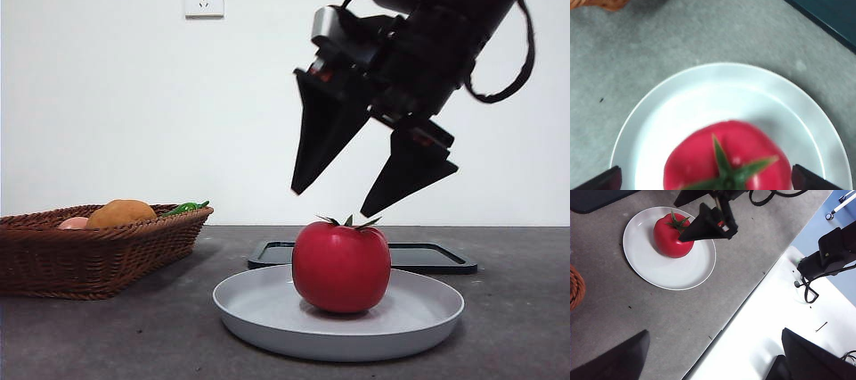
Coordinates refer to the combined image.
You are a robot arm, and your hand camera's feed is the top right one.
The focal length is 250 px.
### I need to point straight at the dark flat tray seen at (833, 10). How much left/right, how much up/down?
Right: 10.2 cm / up: 7.8 cm

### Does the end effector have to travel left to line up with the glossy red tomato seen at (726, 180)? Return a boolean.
False

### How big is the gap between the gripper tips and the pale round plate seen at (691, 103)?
10.3 cm

